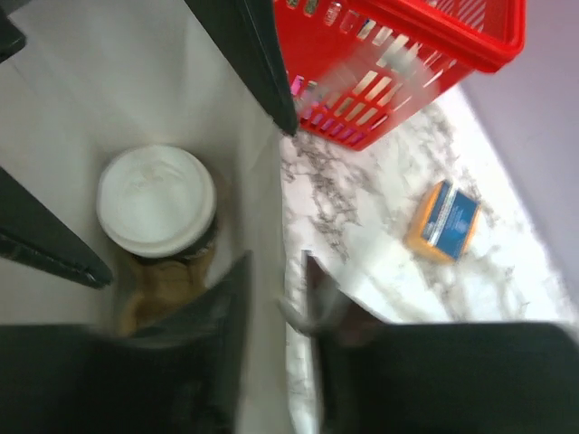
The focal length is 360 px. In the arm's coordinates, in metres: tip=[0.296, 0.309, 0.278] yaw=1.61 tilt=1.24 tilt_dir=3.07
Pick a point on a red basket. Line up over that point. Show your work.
Red basket: pixel (459, 36)
Where the gripper would land: (220, 317)
Error right in the picture ≈ 0.143 m
Error up in the picture ≈ 0.185 m
Picture right, in the arm's axes = (cos(yaw), sin(yaw)) = (cos(1.61), sin(1.61)) = (-0.039, 0.999)
Picture up, in the arm's axes = (-sin(yaw), cos(yaw)) = (-0.999, -0.039)
Move = error right * picture right + error up * picture up = 0.143 * (-0.039, 0.999) + 0.185 * (-0.999, -0.039) = (-0.190, 0.136) m
Goal = tip + move = (0.296, 0.309) + (-0.190, 0.136) = (0.106, 0.445) m
Distance to move = sqrt((-0.190)^2 + 0.136^2) = 0.234 m
Lined up before the move (within 0.02 m)? 0.234 >= 0.02, so no
